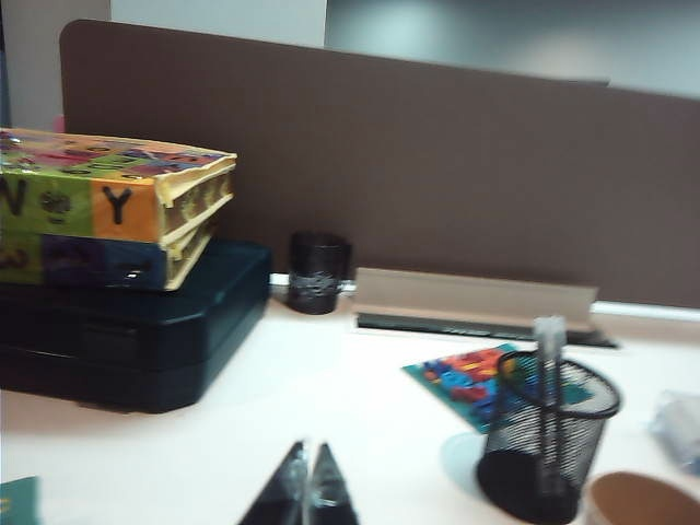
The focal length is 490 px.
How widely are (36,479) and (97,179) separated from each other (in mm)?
226

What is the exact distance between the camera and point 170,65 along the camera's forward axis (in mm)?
653

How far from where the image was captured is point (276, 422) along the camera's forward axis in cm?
44.2

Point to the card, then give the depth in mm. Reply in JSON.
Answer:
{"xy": [476, 377], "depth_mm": 538}

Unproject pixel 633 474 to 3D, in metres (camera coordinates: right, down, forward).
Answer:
(0.157, 0.120, 0.285)

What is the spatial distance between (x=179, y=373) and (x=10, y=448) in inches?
5.10

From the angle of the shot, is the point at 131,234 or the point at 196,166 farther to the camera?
the point at 196,166

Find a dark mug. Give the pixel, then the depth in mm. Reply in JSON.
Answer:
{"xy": [317, 272], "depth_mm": 669}

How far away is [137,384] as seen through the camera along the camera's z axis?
422 millimetres

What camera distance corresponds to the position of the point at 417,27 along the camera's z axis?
14.449ft

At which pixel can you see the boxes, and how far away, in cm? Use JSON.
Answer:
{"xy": [108, 207], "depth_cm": 41.1}

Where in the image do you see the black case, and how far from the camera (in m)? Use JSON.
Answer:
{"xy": [119, 339], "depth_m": 0.412}

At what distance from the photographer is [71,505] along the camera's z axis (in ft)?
1.083

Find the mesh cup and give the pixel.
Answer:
[544, 439]

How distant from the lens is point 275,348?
57.4 cm

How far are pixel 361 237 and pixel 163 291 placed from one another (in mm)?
343

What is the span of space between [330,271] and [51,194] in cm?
35.0

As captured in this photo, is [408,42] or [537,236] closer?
[537,236]

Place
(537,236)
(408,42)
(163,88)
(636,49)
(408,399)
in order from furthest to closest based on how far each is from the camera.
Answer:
1. (408,42)
2. (636,49)
3. (537,236)
4. (163,88)
5. (408,399)

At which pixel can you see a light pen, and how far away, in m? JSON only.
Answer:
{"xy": [546, 377], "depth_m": 0.397}

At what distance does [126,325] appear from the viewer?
40.9 cm

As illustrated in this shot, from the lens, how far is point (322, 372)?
53.4cm

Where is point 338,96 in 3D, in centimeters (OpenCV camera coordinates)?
(-2.9, -22.8, 67.7)
